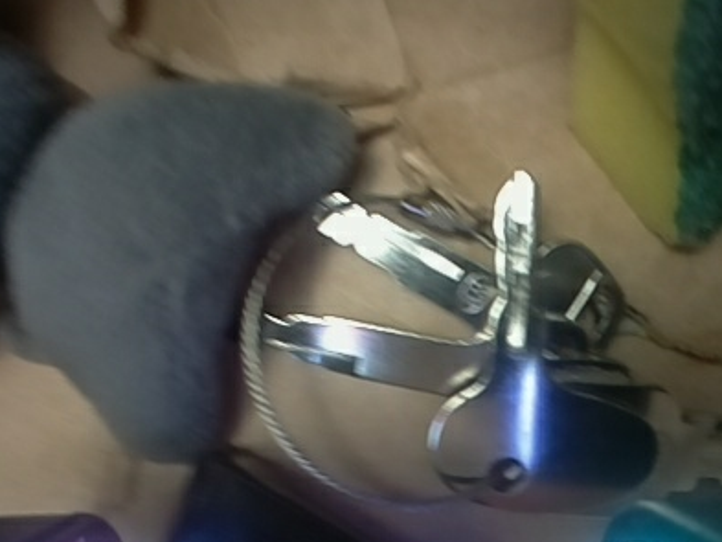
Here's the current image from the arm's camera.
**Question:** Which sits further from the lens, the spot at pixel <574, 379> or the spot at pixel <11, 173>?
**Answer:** The spot at pixel <574, 379>

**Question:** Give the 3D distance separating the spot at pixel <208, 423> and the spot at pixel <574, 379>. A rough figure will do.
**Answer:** 6 centimetres

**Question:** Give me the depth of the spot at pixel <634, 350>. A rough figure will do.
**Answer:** 10 centimetres

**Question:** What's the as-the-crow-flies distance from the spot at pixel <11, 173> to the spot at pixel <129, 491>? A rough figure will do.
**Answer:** 6 centimetres

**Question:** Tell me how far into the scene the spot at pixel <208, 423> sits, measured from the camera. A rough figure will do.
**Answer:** 9 centimetres

